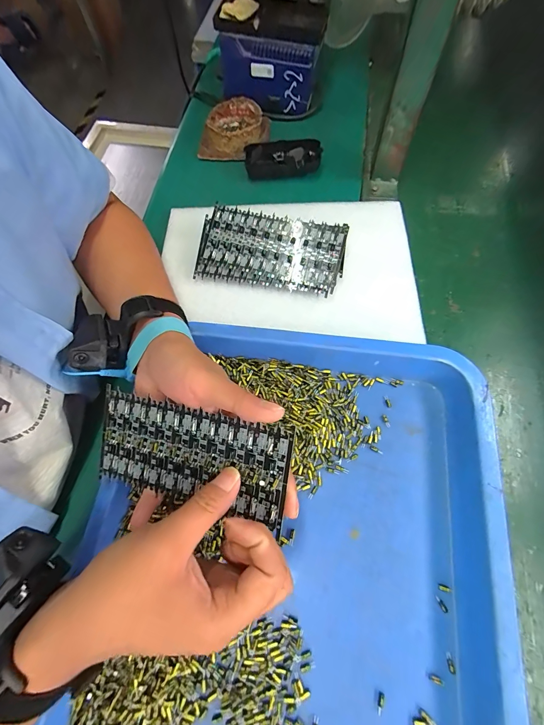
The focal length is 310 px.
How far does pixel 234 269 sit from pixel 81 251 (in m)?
0.166

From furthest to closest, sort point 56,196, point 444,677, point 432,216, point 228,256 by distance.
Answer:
point 432,216 → point 228,256 → point 56,196 → point 444,677

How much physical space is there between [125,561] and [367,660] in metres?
0.213

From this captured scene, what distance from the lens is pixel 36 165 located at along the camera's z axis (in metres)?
0.248

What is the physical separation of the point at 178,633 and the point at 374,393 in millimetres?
255

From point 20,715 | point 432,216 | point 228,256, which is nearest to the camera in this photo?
point 20,715

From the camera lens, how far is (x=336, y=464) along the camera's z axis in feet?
0.992

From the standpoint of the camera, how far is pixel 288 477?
0.716 ft

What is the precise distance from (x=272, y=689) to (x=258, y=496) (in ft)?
0.516

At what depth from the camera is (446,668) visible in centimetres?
24.2

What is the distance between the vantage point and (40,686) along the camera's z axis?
0.170 m

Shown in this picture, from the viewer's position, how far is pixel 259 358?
0.350 m

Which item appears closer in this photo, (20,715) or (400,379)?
(20,715)

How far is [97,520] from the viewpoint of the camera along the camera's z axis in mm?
267

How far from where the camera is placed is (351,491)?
292 millimetres

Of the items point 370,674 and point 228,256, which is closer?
point 370,674

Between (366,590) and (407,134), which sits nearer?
(366,590)

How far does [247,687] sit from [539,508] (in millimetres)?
302

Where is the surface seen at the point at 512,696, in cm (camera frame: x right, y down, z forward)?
(16.2, 22.4, 20.9)

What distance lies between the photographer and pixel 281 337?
1.074ft

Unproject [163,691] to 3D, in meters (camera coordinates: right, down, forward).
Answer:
(-0.086, 0.261, 0.246)

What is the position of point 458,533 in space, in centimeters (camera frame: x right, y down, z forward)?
(16.4, 15.1, 27.4)
